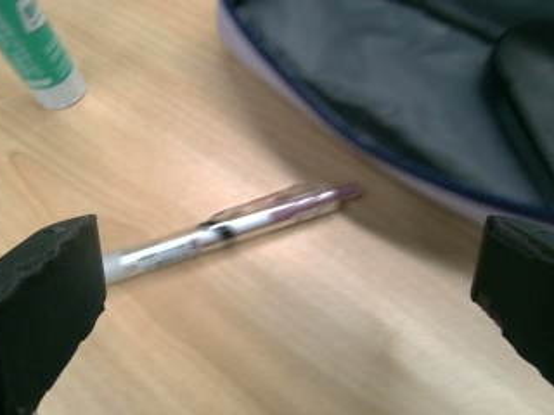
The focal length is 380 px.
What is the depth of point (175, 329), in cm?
13.9
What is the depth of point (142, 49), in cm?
21.1
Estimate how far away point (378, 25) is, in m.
0.195
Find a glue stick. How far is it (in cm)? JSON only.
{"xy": [11, 19], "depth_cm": 15.1}
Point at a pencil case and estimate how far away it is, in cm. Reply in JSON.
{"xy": [483, 111], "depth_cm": 16.7}
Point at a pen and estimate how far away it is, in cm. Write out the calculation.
Pixel: (302, 203)
Endpoints: (224, 212), (234, 241)
Size in pixels = sqrt((234 - 224)^2 + (241 - 212)^2) = 31 px
Actual size ≈ 1.3 cm
Distance from the camera = focal length * actual size / size in pixels = 380 * 1.3 / 31 = 15.9 cm
